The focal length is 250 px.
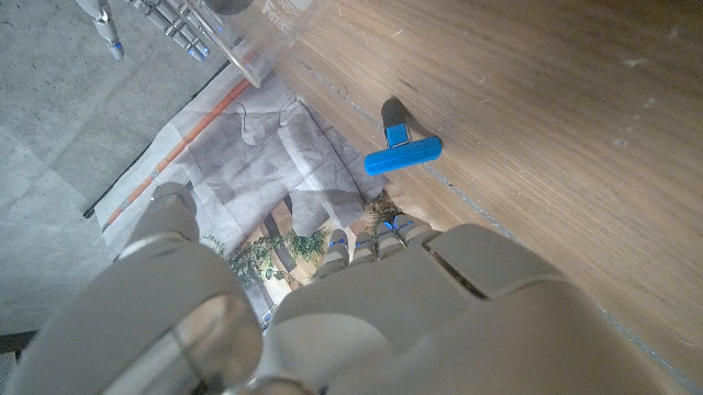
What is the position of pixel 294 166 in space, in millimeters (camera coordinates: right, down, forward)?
(-148, -98, 715)

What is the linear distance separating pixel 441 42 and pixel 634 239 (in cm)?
15.4

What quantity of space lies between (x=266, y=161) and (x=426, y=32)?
2.153ft

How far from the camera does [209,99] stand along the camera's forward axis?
34.81 inches

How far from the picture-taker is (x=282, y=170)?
0.722 metres

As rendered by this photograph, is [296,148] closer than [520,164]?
No

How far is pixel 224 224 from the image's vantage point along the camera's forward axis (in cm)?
75.3

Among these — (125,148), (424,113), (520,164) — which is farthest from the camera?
(125,148)

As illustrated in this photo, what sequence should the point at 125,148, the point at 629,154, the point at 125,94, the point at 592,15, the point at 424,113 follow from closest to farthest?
1. the point at 592,15
2. the point at 629,154
3. the point at 424,113
4. the point at 125,94
5. the point at 125,148

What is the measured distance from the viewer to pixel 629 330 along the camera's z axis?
0.225 meters

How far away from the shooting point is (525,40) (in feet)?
0.355

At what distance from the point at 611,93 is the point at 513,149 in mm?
71

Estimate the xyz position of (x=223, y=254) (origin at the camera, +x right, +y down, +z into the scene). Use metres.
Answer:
(-0.364, 0.139, 0.732)

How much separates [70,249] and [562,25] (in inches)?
60.75

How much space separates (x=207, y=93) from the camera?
0.895 m

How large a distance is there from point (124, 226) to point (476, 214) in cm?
111.0

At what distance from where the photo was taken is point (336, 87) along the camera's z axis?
38.6 cm

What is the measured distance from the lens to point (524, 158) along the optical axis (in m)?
0.165

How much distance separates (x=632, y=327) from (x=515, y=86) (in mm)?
244

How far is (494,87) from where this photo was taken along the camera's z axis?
141 millimetres

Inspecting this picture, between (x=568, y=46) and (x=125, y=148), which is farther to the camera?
(x=125, y=148)

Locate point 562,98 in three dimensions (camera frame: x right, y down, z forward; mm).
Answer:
(100, -45, 114)

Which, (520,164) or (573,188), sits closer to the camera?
(573,188)
